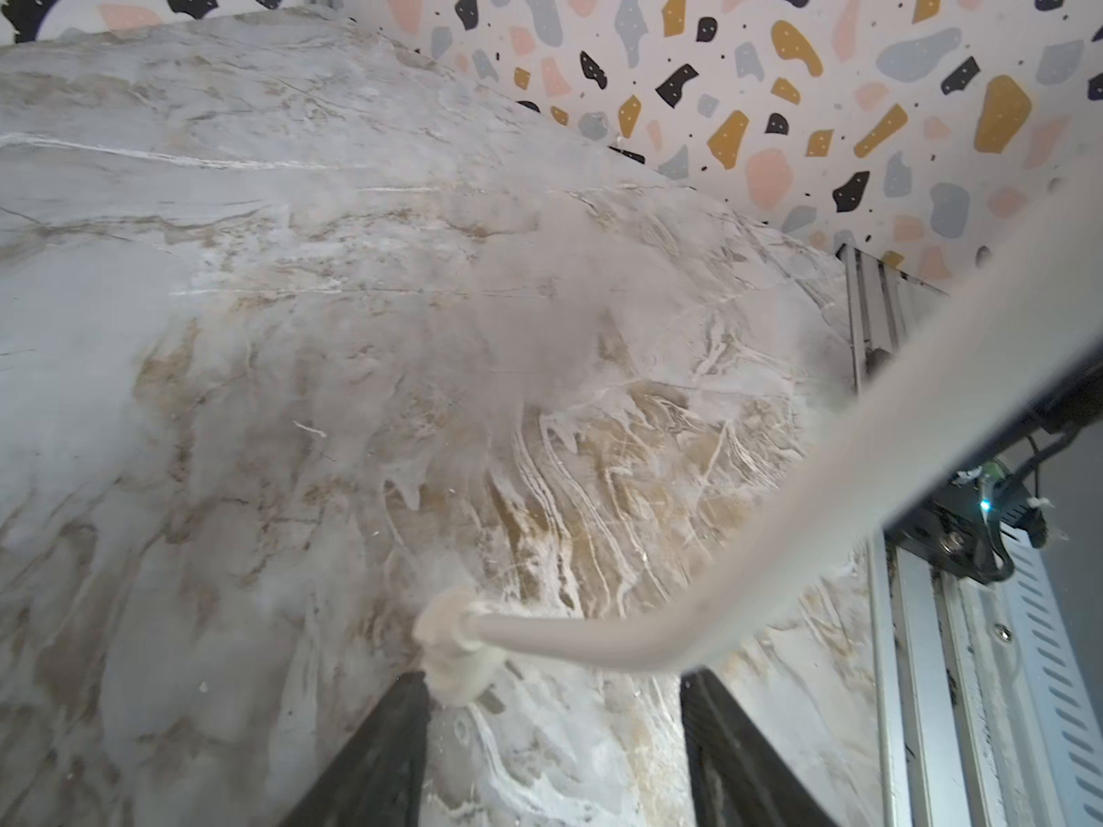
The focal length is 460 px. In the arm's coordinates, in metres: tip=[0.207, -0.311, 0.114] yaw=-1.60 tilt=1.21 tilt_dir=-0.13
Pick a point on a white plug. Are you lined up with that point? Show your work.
White plug: pixel (453, 656)
Where the gripper would land, going straight down: (486, 771)
Offset right in the image ~ -0.017 m
Offset up in the image ~ 0.037 m
Image right, in the arm's axes = (cos(yaw), sin(yaw)) = (cos(-1.60), sin(-1.60)) = (-0.029, -1.000)
Image up, in the arm's axes = (-sin(yaw), cos(yaw)) = (1.000, -0.029)
Move = offset right * image right + offset up * image up = -0.017 * (-0.029, -1.000) + 0.037 * (1.000, -0.029) = (0.037, 0.016) m
Target = tip + move = (0.207, -0.311) + (0.037, 0.016) = (0.244, -0.295) m
Distance to move = sqrt(0.037**2 + 0.016**2) = 0.040 m
Lined up (within 0.02 m)? 0.040 >= 0.02, so no
